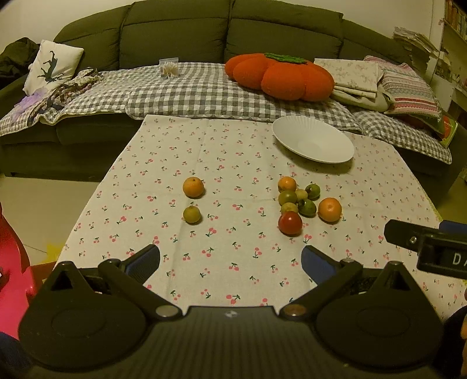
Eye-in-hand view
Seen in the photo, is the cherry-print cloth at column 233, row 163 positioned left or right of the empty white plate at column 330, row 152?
left
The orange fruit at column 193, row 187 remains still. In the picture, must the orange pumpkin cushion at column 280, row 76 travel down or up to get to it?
down
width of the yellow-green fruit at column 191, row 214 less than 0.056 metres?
yes
